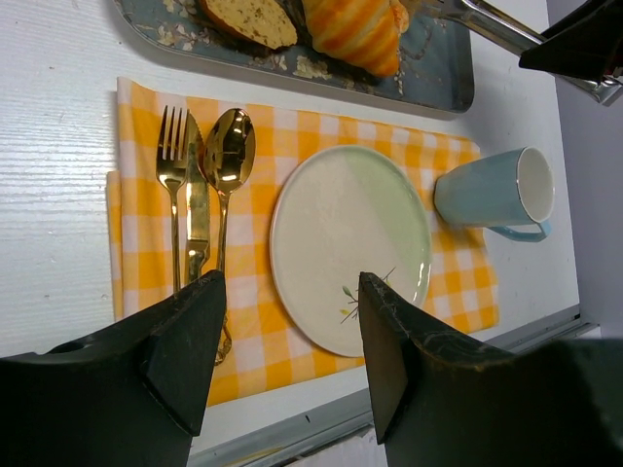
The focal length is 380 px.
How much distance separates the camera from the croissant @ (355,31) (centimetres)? 34.1 centimetres.
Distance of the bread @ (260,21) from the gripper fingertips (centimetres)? Looks like 27.0 centimetres.
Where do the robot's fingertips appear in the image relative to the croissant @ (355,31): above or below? The robot's fingertips appear below the croissant @ (355,31) in the image.
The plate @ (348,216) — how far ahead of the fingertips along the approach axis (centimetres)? About 18.1 centimetres along the axis.
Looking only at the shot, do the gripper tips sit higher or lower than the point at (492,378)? The gripper tips are higher in the shot.
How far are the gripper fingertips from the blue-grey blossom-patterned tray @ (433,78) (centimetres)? The fingertips are 44.0 centimetres from the blue-grey blossom-patterned tray.
